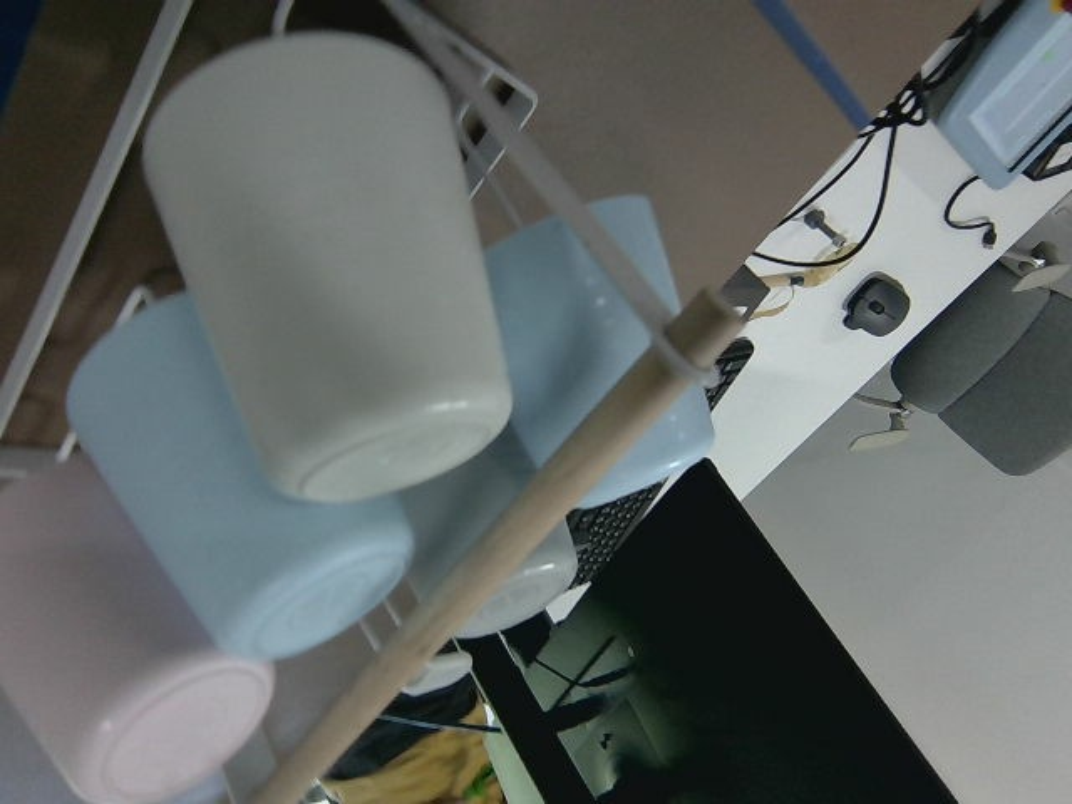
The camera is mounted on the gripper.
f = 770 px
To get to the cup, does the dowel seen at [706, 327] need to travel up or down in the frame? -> up
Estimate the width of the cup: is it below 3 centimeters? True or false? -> false
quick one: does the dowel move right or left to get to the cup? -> left
